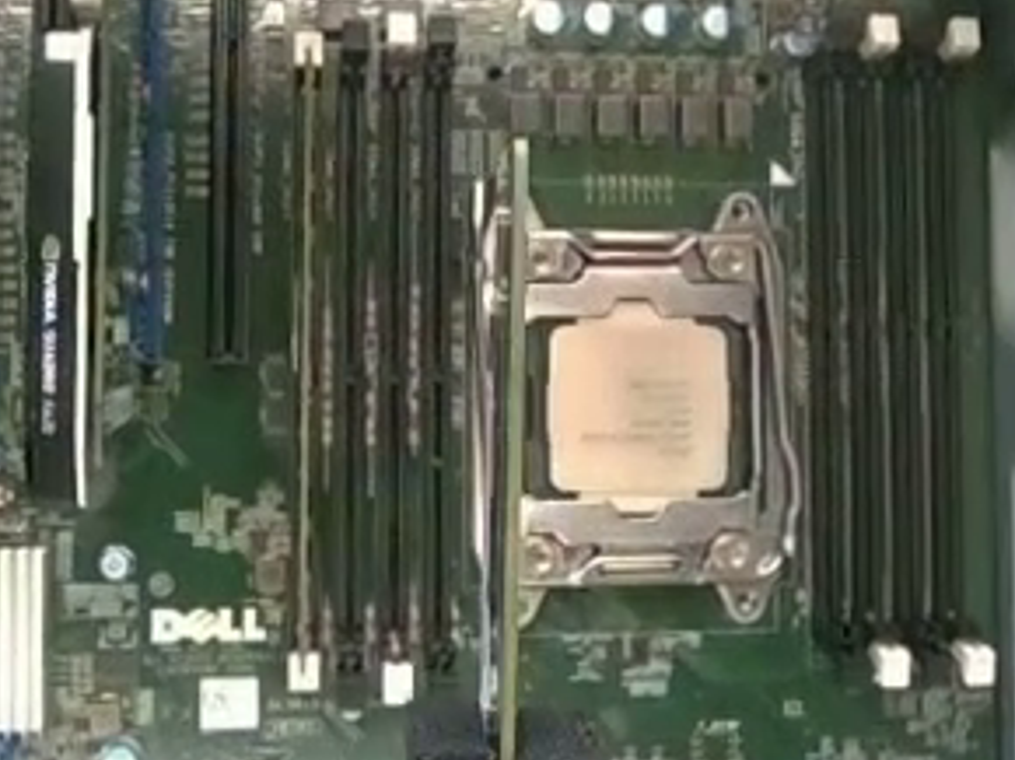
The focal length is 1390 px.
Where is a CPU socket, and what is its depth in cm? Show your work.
Location: (659, 464)
Edges: (658, 232), (658, 583)
Size in pixels = 583 - 232 = 351 px
Real size ≈ 8.2 cm
Depth = focal length × real size / size in pixels = 1390 × 8.2 / 351 = 32.5 cm
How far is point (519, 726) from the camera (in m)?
0.155
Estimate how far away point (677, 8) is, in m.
0.338
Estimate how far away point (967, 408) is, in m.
0.338
